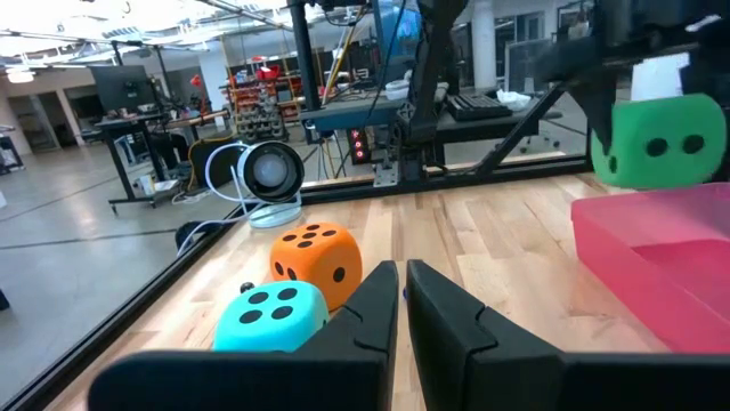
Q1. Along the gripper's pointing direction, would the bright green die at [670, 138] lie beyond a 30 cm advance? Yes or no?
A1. no

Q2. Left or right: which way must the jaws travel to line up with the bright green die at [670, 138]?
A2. right

